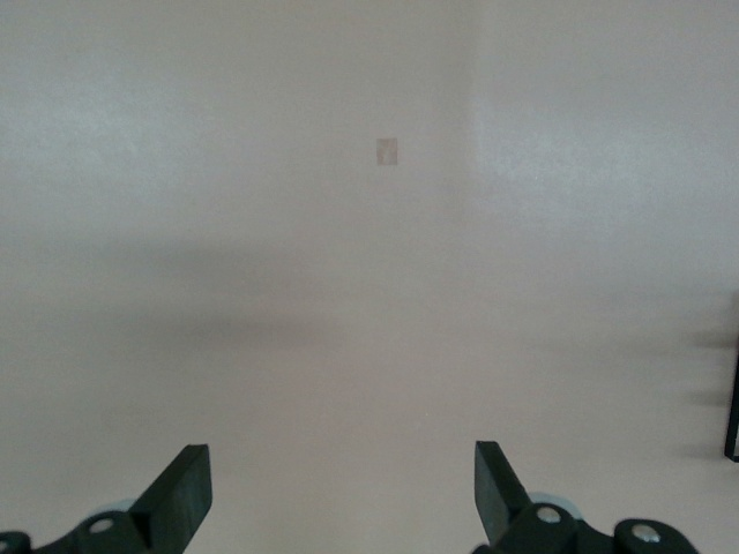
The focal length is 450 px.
how far apart point (513, 90) and point (487, 111)
In mm, please. Reply in plain English. Approximately 36 mm.
Range to point (396, 103) (mm)? Reply in plain English. It's about 506 mm away.
Point (172, 294) is how far from the camera (mm)? Reply in plain English. It's about 547 mm away.
What is the Euclidean distance between point (76, 100) and point (81, 510) (mm)? Reply in plain English. I get 530 mm.
Need the closer of point (81, 510) and point (513, 90) to the camera. Reply in plain English. Pretty sure it's point (513, 90).
What depth would a depth sensor at the camera report for point (695, 504) (mm)? Reply in plain English. Roughly 593 mm from the viewpoint.
